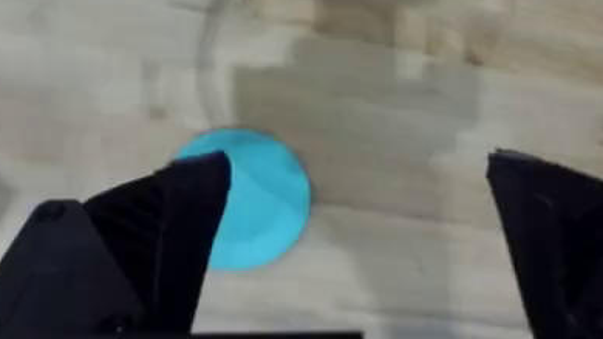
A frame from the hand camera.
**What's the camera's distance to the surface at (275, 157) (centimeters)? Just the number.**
44.6

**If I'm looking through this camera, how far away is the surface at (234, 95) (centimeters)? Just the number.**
43.8

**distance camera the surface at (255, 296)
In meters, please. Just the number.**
0.482

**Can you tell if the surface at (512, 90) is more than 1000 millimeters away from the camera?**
No.

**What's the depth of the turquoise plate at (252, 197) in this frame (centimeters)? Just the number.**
45.5

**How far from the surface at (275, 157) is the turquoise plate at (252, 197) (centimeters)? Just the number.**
3.8

